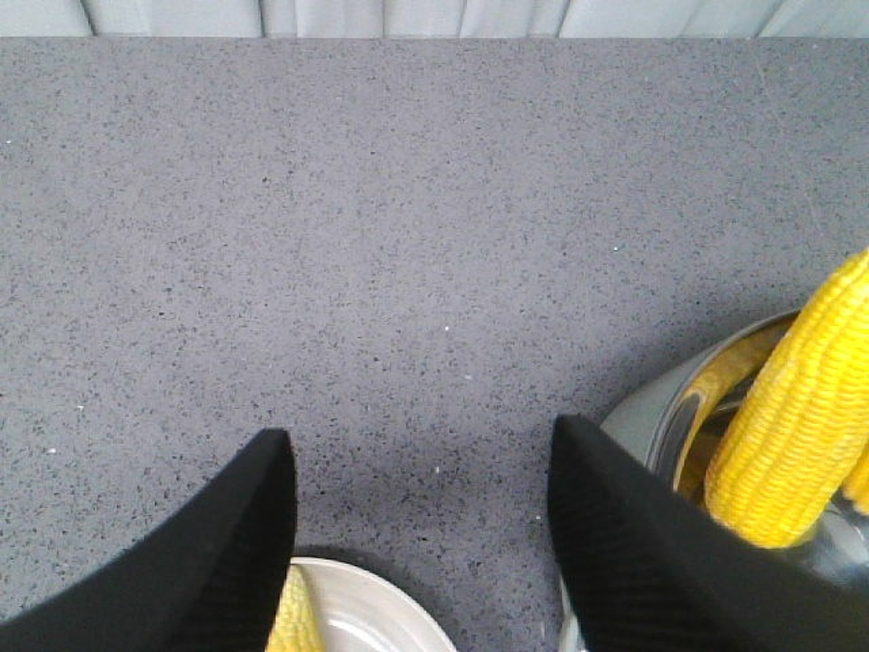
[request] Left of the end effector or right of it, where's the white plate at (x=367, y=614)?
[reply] The white plate at (x=367, y=614) is positioned to the gripper's left.
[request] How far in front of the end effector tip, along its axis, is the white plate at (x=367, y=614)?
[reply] In the gripper's forward direction, the gap from the tips to the white plate at (x=367, y=614) measures 17.2 centimetres.
